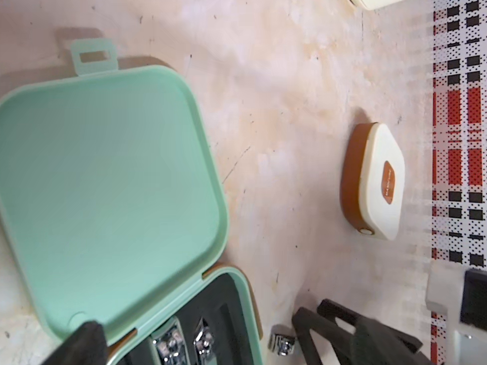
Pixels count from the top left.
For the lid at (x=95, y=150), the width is 108 millimeters.
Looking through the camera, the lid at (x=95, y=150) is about 152 millimeters away.
